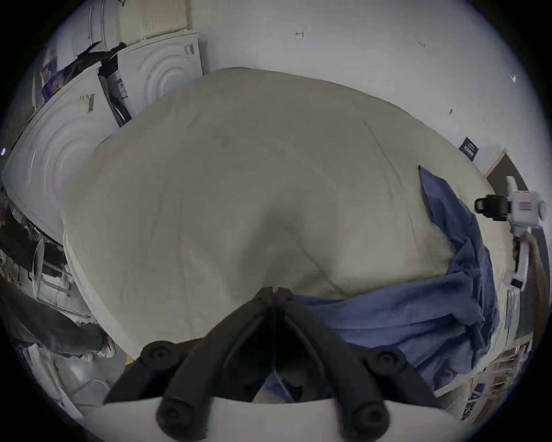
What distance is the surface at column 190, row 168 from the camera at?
234 millimeters.
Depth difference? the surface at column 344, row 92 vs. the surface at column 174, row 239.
344 millimeters.
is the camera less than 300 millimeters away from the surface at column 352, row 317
Yes.
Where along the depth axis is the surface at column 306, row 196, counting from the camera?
214 millimeters.
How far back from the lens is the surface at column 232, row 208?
201 millimeters.
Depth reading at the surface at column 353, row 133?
311 millimeters.
